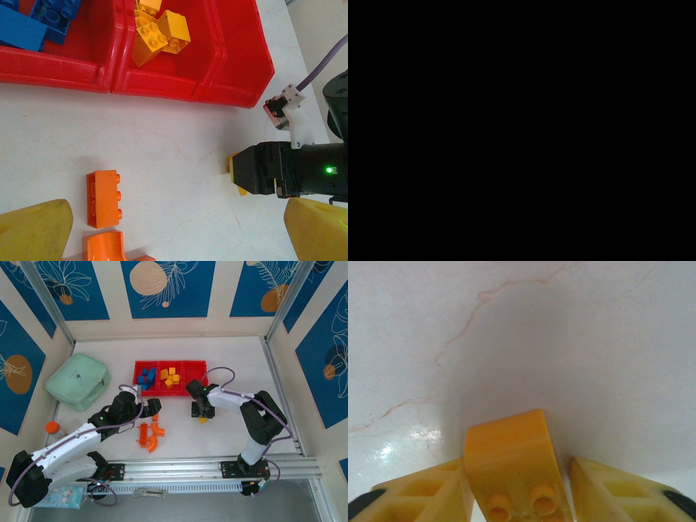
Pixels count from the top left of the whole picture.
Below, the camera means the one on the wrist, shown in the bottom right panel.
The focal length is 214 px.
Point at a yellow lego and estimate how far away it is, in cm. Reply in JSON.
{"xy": [511, 467], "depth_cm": 7.5}
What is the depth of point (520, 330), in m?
0.074
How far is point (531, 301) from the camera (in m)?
0.071
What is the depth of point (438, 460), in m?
0.093
